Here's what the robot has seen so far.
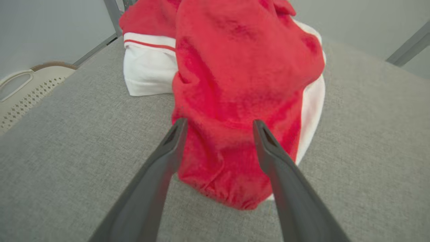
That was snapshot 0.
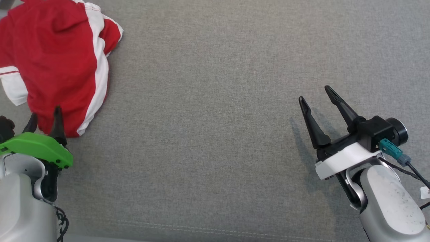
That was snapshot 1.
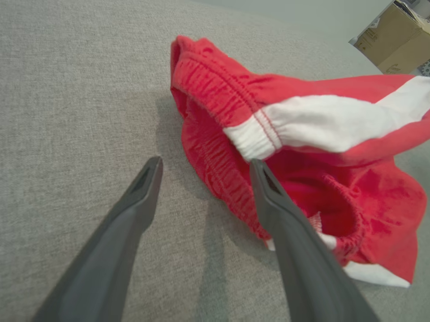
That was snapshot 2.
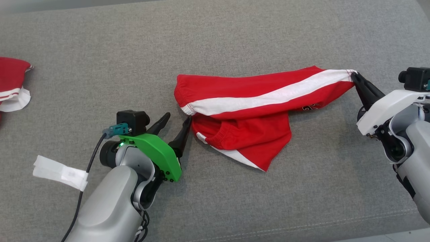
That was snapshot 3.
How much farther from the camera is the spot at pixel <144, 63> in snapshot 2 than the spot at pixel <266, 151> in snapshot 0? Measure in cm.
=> 7.7 cm
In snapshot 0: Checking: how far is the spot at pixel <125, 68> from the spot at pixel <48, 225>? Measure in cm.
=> roughly 14.1 cm
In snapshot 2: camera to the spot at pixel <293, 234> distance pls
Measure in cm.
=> roughly 7.4 cm
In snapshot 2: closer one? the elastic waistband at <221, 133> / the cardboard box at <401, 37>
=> the elastic waistband
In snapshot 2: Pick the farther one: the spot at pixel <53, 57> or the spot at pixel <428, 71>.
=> the spot at pixel <428, 71>
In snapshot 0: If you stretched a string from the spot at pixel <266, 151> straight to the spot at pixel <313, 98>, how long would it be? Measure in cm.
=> roughly 9.7 cm
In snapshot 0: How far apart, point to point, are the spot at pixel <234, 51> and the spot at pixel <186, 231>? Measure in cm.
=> roughly 13.2 cm
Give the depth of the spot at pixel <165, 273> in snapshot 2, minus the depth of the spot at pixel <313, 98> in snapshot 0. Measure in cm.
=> -4.4 cm
